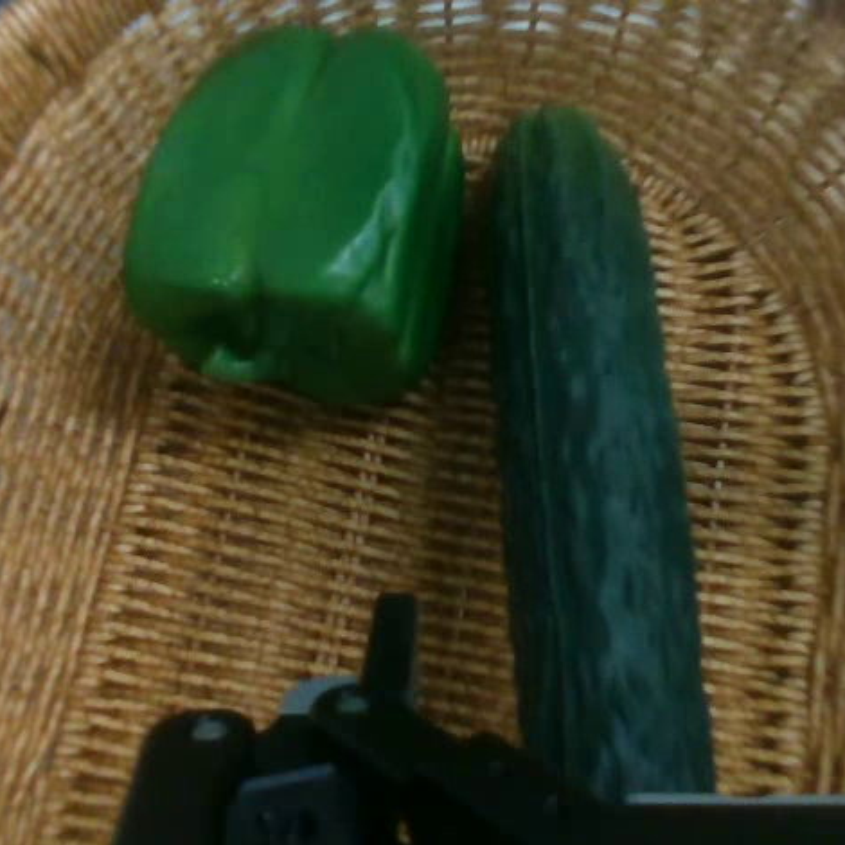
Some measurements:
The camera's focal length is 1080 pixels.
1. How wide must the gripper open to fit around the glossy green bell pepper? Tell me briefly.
roughly 2.8 inches
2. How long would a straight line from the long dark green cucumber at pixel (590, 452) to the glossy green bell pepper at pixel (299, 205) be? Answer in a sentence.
It's about 3.1 inches.
